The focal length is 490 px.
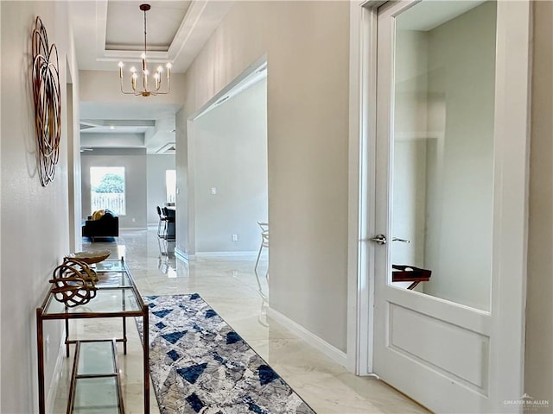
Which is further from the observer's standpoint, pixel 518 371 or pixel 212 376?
pixel 212 376

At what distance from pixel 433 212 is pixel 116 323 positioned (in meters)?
3.10

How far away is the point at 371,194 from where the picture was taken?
306 centimetres

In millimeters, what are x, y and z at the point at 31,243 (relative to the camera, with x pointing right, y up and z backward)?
(-1082, -162, -2160)

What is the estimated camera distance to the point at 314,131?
369 cm

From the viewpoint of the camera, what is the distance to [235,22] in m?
5.57

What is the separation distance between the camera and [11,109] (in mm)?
1742

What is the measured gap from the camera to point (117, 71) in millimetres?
8617

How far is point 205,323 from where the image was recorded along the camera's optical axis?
4.38m

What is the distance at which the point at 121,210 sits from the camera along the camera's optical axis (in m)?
17.2

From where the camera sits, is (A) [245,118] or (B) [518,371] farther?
(A) [245,118]

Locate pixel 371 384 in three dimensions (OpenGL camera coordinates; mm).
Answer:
(574, -1077, -2967)

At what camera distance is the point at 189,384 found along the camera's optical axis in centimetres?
296

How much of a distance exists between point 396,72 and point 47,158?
2.06 meters

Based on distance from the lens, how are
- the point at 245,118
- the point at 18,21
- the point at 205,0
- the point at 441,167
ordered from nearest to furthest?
1. the point at 18,21
2. the point at 441,167
3. the point at 205,0
4. the point at 245,118

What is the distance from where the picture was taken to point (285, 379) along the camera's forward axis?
120 inches

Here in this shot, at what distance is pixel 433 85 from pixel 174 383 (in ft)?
7.63

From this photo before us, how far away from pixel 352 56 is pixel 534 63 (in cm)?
137

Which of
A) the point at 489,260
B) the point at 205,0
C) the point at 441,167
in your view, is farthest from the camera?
the point at 205,0

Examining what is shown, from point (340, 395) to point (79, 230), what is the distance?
5.16 m

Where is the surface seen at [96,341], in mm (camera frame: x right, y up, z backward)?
(-1332, -994, -3617)

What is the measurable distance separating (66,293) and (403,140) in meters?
2.04

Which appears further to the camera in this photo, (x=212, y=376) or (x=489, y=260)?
(x=212, y=376)
